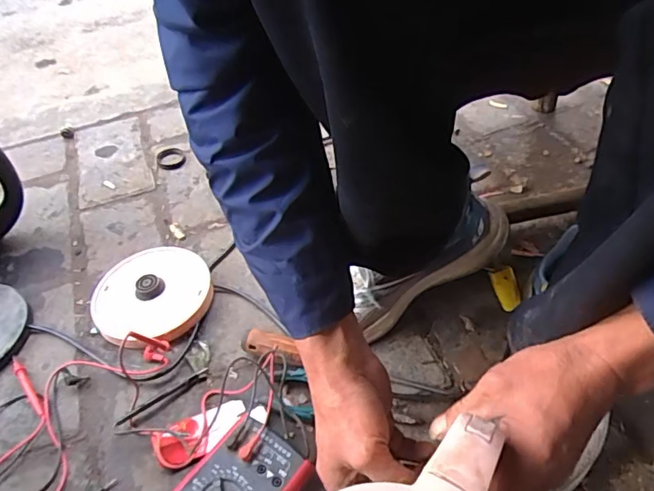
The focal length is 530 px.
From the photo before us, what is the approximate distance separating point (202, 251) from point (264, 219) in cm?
35.9

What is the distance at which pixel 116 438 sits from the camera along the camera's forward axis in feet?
1.775

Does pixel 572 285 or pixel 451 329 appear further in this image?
pixel 451 329

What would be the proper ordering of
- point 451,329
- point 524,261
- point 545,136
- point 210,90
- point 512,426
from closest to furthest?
point 512,426
point 210,90
point 451,329
point 524,261
point 545,136

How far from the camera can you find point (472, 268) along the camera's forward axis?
591mm

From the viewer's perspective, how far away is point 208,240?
29.32 inches

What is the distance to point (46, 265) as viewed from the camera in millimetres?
735

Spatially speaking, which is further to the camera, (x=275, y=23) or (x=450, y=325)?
(x=450, y=325)

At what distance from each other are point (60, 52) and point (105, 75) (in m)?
0.246

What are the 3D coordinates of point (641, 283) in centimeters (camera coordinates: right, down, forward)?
(19.3, 2.4, 32.4)

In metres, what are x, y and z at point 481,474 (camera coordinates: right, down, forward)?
(0.083, 0.124, 0.285)

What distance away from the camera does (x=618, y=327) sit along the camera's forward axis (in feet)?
1.114

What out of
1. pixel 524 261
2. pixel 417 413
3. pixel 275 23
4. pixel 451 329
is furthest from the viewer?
pixel 524 261

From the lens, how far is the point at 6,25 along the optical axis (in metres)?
1.758

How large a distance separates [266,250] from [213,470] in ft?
0.759

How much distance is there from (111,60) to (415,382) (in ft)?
4.633

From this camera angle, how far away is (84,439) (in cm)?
55.5

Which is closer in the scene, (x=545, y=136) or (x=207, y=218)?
(x=207, y=218)

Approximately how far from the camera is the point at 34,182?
0.849 meters

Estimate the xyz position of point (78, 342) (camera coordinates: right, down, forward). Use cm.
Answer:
(-29.9, 11.7, 63.6)

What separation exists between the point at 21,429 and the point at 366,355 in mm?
409

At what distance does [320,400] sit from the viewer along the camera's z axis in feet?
1.309

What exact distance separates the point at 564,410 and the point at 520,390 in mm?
27
